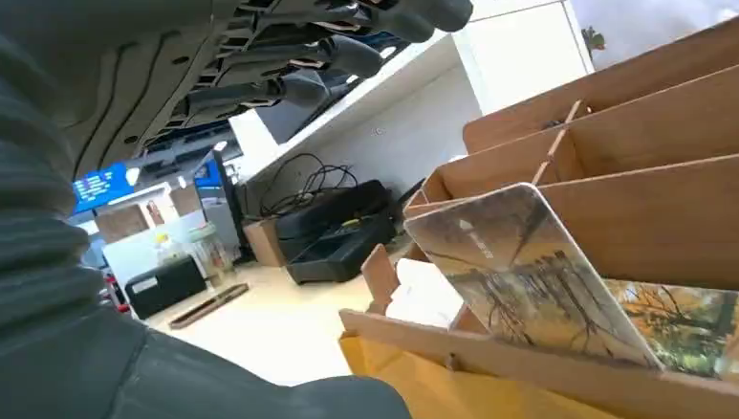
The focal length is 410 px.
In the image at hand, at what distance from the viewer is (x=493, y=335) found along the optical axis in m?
0.132

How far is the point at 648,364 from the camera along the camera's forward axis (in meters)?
0.093

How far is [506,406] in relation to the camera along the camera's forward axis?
0.137 metres

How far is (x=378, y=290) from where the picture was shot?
24.7 centimetres

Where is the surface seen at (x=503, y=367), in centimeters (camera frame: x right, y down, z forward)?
(4.4, 5.2, 13.1)

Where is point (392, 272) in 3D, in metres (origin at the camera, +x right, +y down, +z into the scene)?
(0.014, 0.039, 0.254)

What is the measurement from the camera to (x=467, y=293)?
126mm

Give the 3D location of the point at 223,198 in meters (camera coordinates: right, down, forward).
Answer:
(-0.395, -0.029, 1.123)

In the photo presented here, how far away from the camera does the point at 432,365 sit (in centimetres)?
16.5

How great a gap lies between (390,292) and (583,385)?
151 millimetres

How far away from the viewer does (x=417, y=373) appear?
0.586 ft

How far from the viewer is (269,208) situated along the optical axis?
3.756ft

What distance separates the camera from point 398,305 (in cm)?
23.7
